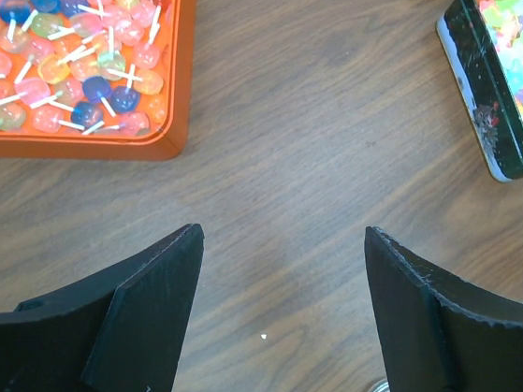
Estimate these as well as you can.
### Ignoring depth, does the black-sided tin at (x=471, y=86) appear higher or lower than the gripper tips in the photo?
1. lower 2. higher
2

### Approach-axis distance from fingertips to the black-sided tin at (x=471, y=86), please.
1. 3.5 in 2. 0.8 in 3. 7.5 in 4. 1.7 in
3

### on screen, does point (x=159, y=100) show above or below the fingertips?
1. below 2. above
2

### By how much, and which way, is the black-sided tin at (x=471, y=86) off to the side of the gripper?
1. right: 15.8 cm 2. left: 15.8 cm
1

